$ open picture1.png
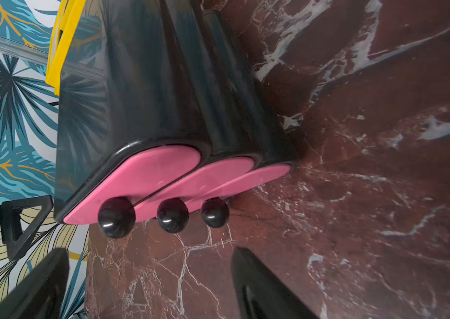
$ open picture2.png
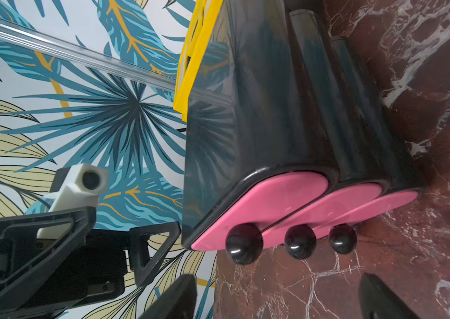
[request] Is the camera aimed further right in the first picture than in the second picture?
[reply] Yes
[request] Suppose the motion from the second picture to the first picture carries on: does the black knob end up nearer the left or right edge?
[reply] Left
